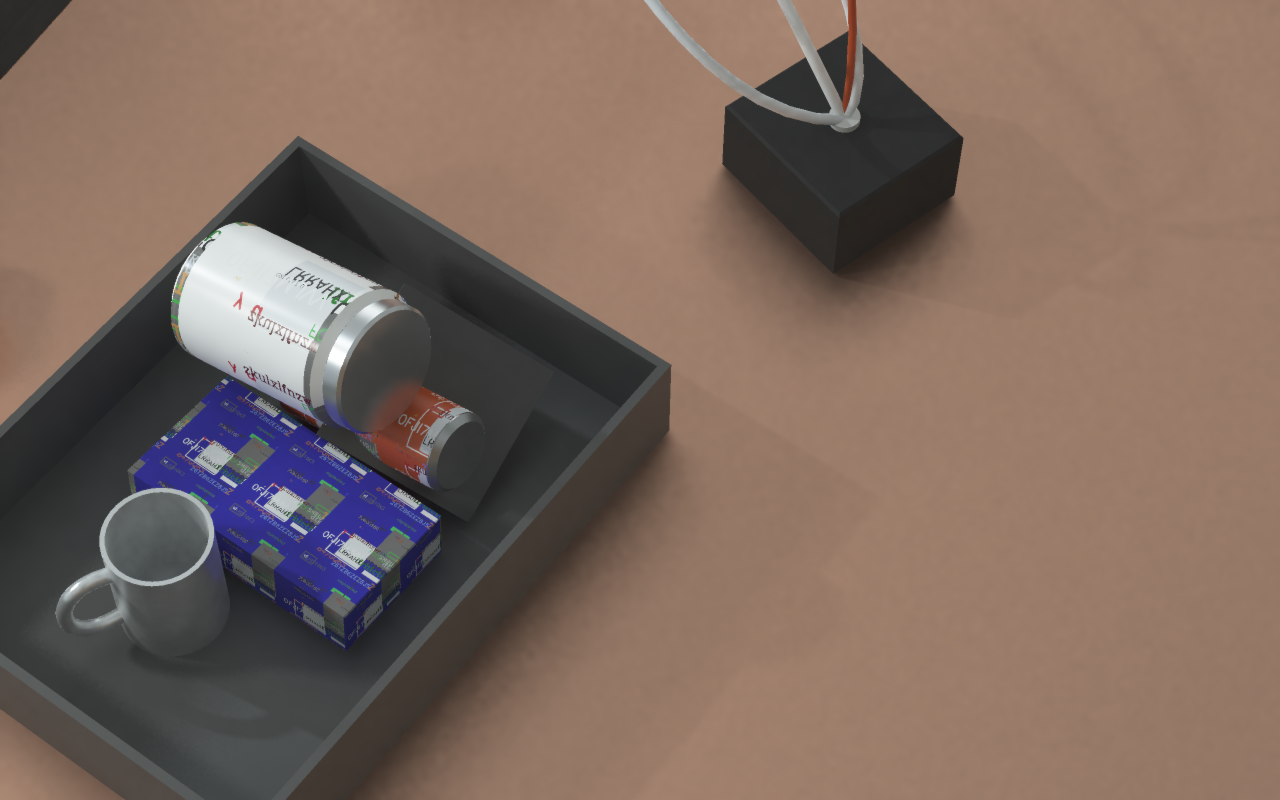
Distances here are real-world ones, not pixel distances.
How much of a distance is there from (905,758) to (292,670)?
14.64 inches

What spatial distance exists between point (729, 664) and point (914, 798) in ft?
0.458

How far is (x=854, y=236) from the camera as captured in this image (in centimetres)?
190.0

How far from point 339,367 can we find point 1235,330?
0.601m

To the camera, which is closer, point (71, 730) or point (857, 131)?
point (71, 730)

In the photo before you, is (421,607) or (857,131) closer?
(421,607)

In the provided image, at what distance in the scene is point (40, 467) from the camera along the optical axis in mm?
1816

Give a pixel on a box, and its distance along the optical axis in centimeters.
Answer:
(294, 511), 176.4 centimeters

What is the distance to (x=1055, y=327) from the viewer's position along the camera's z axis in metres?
1.899

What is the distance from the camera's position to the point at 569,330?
1828 mm

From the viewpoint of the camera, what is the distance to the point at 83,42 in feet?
6.644

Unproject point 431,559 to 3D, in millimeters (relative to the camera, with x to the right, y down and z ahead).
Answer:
(-129, 98, 1790)

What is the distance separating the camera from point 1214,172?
197.1 cm

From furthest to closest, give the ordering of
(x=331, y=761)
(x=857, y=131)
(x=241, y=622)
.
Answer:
(x=857, y=131) → (x=241, y=622) → (x=331, y=761)

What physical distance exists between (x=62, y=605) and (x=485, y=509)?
0.272m

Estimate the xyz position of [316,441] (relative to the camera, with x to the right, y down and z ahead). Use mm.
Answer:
(-200, 26, 1796)

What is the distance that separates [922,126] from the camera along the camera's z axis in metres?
1.907

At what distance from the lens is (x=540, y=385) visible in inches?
71.53

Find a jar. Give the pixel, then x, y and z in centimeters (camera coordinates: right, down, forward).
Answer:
(300,328), at (-20.0, -4.2, 171.1)
